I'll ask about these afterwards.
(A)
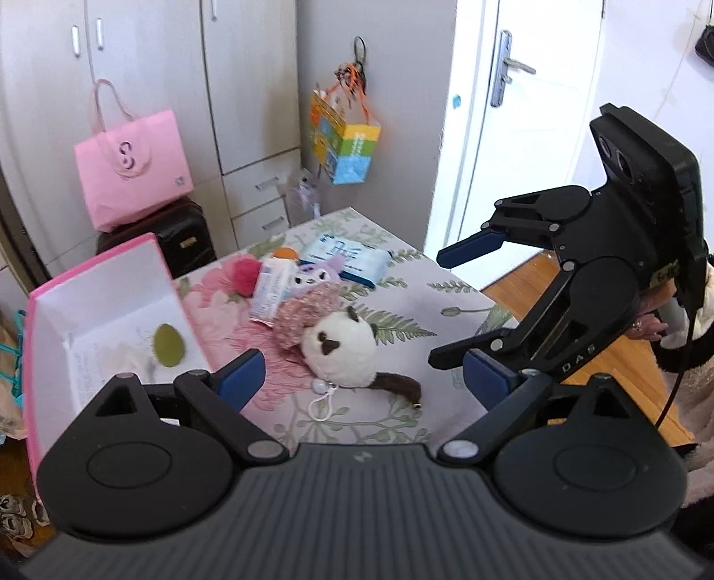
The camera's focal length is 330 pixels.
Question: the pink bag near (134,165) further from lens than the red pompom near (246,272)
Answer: yes

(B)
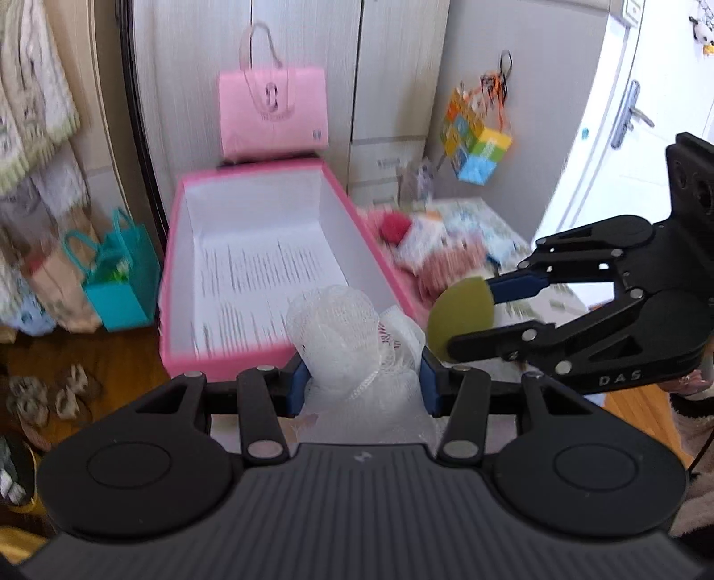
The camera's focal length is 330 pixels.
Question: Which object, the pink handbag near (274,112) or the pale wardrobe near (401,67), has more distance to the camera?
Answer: That's the pale wardrobe.

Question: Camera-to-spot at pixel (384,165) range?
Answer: Estimated at 1287 mm.

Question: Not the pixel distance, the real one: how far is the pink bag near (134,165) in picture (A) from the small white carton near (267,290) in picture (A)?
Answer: About 658 mm.

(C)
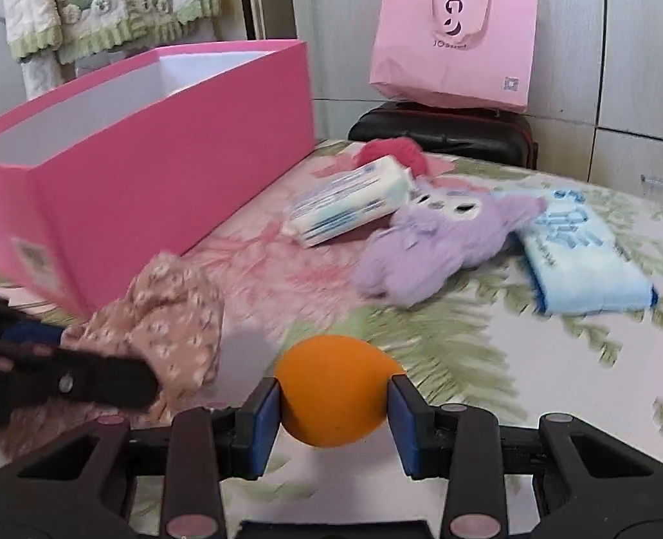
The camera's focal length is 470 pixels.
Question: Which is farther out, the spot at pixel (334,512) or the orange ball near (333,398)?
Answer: The spot at pixel (334,512), it's more distant.

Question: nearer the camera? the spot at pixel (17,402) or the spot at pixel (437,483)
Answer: The spot at pixel (17,402), it seems.

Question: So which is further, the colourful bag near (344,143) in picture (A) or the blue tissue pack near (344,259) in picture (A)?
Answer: The colourful bag is more distant.

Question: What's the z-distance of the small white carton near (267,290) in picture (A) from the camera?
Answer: About 398 mm from the camera.

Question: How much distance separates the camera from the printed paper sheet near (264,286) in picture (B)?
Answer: Looks like 411 mm.

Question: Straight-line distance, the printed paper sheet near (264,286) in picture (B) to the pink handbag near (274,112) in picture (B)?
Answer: It's about 653 mm.

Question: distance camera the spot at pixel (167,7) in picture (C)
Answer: Estimated at 1040 mm.

